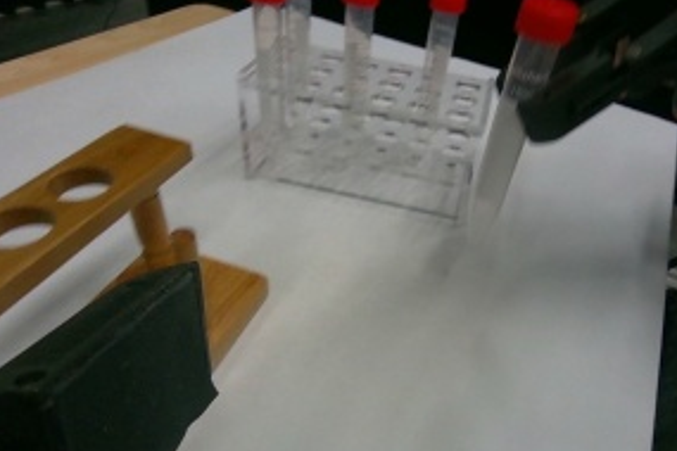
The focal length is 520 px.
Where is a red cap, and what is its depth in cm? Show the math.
Position in the image: (549, 13)
Opposite edges: (520, 8), (574, 26)
Size in the image = sqrt((574 - 520)^2 + (26 - 8)^2) = 57 px
Actual size: about 2.0 cm
Depth = focal length * actual size / size in the image = 520 * 2.0 / 57 = 18.2 cm
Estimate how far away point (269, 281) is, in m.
0.290
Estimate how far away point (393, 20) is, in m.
1.119
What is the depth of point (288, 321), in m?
0.270
